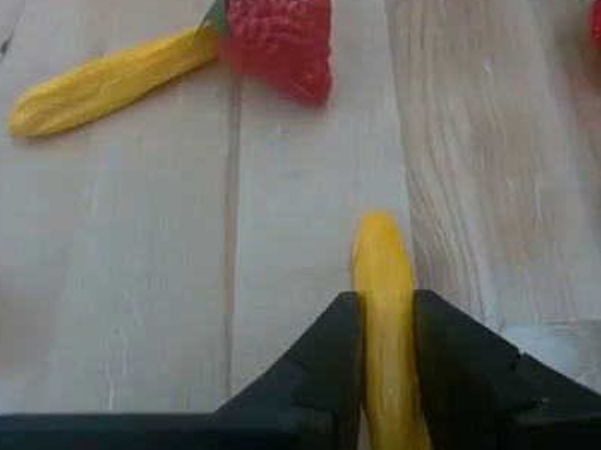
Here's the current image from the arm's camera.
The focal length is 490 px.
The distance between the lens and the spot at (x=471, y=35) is 140 mm.
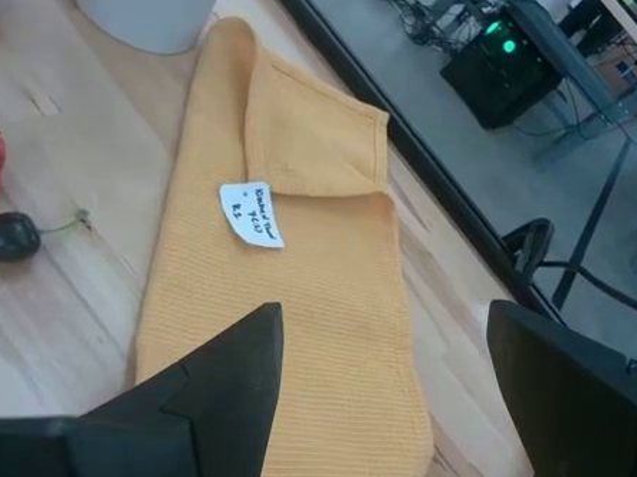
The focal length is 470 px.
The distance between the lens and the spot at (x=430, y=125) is 2368 mm.
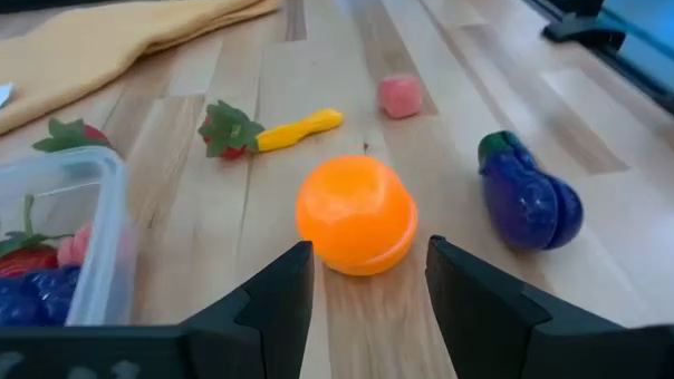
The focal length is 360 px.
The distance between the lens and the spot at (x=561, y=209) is 152 mm.
